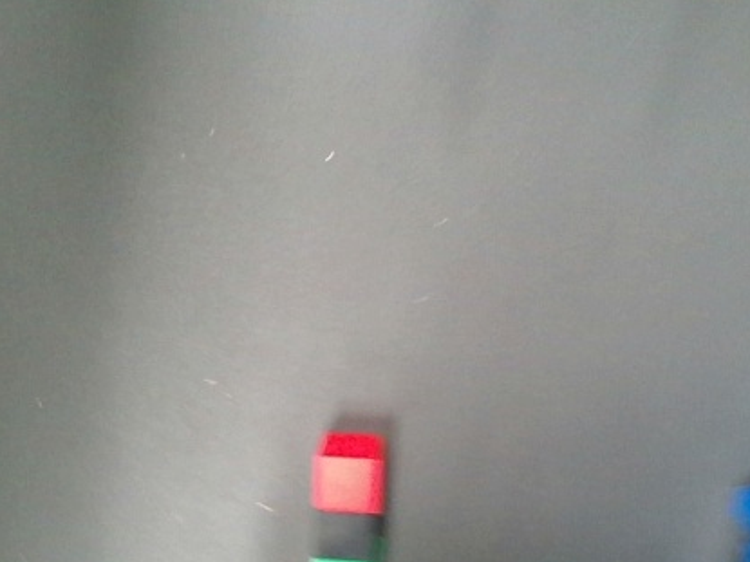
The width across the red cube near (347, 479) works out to 4.0 cm.
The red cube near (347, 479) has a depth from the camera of 39.8 cm.
